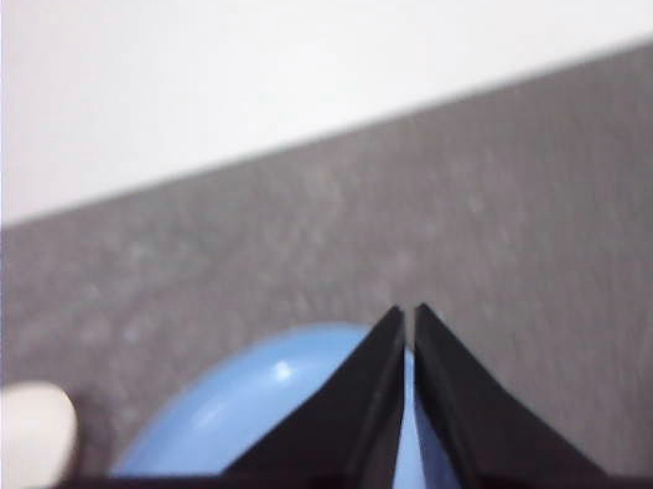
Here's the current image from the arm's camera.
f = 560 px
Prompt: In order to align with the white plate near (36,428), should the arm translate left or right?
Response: left

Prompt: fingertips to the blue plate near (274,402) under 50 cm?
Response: yes

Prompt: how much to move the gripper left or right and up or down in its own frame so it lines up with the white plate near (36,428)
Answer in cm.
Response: 26.7 left, then 23.5 down

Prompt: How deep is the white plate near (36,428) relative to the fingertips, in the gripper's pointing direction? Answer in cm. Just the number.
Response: 20.9

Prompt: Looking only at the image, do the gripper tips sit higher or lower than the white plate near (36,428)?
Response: higher

